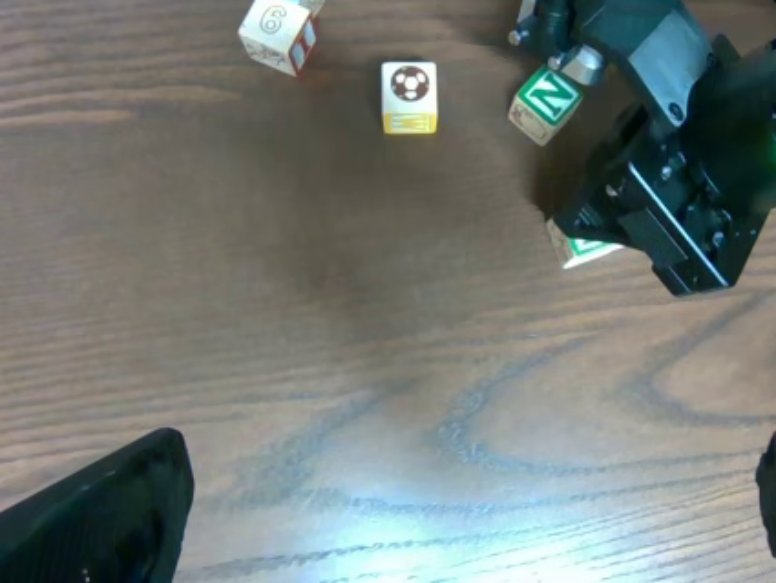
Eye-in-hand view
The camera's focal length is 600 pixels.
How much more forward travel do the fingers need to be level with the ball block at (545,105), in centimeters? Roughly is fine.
26
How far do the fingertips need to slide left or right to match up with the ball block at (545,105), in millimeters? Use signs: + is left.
-41
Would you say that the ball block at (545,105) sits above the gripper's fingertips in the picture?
yes
